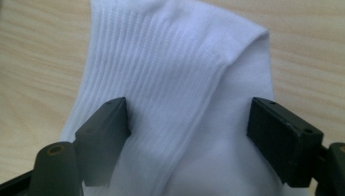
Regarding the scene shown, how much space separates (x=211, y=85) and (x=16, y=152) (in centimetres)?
12.1

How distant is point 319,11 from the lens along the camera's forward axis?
10.0cm

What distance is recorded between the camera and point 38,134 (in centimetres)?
10.8

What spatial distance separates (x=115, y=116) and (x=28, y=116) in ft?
0.23

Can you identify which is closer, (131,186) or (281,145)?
(281,145)

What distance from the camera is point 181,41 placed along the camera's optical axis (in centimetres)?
8.6

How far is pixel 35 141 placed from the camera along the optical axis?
108 mm

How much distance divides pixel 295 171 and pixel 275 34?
7.3cm

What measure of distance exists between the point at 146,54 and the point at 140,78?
0.038 ft

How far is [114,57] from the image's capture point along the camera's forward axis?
88 millimetres

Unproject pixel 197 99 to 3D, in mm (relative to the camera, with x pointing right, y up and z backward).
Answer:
(12, -1, -88)

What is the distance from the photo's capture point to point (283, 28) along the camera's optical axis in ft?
0.33

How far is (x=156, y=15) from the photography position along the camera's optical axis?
84mm

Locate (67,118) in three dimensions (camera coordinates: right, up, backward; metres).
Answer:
(-0.062, -0.012, -0.107)

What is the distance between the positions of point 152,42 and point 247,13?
5.7cm

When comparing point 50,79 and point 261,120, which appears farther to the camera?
point 50,79

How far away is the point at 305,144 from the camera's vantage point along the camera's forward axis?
0.06 meters

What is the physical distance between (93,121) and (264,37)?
98mm

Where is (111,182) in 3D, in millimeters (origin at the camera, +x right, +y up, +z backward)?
(-31, -43, -93)

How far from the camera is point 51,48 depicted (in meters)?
0.10
